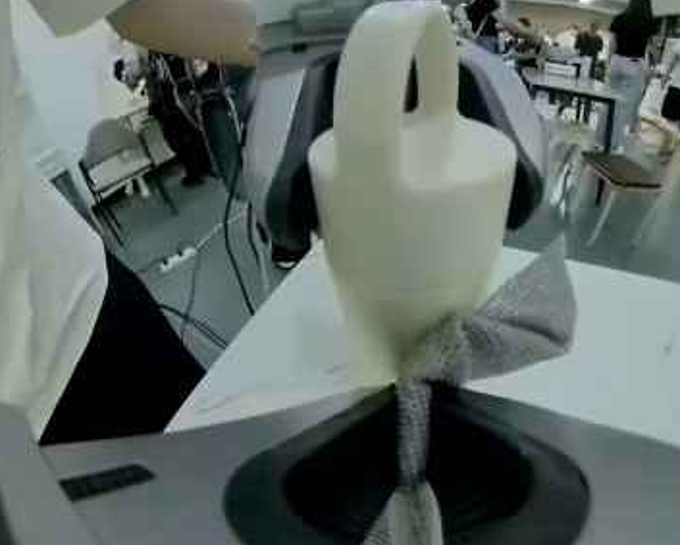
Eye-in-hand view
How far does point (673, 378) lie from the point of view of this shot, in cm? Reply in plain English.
Relative to the camera, point (673, 378) sits at a depth of 14.1 cm.
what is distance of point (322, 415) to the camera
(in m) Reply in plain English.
The z-distance from the camera to point (322, 415) is 0.209 m.
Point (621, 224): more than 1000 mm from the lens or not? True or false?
True
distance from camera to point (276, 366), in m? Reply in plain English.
Point (276, 366) lies at roughly 0.246 m from the camera.
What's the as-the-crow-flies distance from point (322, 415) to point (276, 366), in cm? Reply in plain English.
Taking depth into account, point (322, 415) and point (276, 366) are 5.9 cm apart.
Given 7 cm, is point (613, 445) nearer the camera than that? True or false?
False
